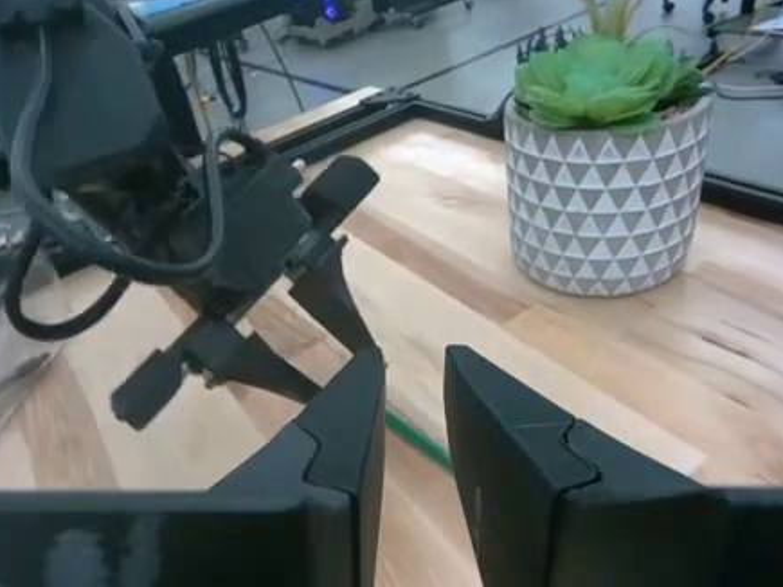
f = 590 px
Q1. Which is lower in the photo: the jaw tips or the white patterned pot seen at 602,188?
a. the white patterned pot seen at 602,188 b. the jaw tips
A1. b.

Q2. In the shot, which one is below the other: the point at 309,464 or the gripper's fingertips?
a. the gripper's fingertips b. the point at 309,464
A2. b.

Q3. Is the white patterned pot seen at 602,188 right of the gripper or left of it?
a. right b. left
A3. a.

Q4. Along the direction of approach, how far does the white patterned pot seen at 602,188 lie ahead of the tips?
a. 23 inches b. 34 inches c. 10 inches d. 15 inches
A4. c.

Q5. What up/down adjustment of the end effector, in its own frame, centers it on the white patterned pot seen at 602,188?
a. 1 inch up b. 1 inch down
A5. b.

